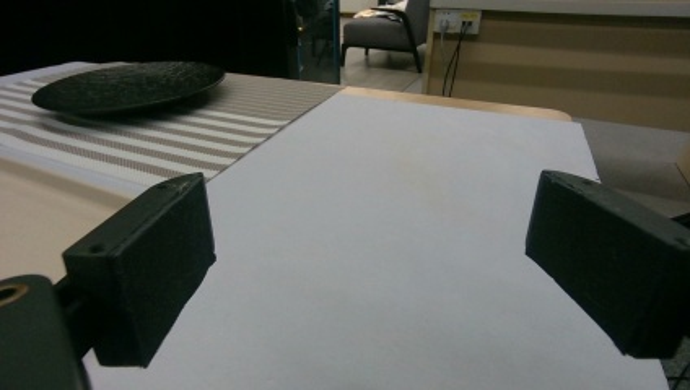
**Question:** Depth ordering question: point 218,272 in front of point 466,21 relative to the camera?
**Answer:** Yep.

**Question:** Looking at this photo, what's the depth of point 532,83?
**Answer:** ~135 centimetres.

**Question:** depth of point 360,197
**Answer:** ~25 centimetres.

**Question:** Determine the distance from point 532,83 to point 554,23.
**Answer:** ~21 centimetres.

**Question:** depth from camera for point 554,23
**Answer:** ~125 centimetres.

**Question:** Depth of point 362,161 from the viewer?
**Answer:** ~30 centimetres.

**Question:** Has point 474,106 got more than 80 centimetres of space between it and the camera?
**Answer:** Nope.

